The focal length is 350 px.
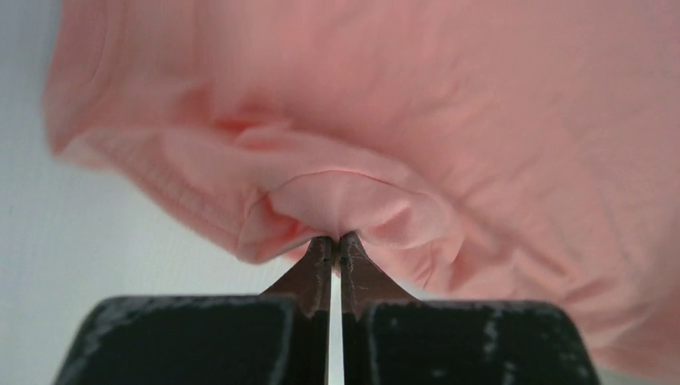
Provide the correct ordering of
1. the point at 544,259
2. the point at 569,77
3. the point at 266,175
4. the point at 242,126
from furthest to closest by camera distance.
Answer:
the point at 544,259 → the point at 569,77 → the point at 242,126 → the point at 266,175

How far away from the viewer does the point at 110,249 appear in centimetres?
21.2

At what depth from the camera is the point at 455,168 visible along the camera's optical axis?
247mm

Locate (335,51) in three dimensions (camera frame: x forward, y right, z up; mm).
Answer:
(210, -4, 86)

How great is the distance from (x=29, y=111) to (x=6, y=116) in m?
0.011

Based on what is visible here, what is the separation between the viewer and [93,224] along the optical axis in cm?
20.6

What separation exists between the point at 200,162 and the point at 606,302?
1.194 feet

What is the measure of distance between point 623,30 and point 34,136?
388 mm

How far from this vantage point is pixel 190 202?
0.664ft

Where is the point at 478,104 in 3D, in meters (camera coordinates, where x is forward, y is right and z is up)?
(0.239, 0.094, 0.061)

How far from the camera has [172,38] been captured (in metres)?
0.190

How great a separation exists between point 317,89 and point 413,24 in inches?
2.87

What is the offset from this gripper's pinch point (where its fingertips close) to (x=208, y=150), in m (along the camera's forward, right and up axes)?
(0.043, -0.073, 0.043)

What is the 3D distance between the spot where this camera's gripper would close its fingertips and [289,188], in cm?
4.2

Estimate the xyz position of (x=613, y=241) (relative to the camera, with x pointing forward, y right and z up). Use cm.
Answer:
(29.7, 23.5, -4.3)

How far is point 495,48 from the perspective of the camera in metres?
0.231

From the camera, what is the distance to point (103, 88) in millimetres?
189

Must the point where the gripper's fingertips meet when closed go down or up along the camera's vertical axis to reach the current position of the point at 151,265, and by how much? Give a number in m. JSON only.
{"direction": "down", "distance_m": 0.028}

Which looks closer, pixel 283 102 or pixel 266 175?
pixel 266 175

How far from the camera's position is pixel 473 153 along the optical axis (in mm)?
247

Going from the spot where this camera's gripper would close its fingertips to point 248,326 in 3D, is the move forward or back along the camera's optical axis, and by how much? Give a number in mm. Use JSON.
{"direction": "back", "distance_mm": 117}

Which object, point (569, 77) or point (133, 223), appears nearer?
point (133, 223)

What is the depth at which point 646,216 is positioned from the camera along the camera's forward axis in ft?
0.980

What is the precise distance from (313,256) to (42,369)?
0.238 meters

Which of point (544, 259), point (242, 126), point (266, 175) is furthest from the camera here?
point (544, 259)

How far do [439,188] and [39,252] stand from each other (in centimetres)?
25.6

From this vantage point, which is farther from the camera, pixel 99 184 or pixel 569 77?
pixel 569 77
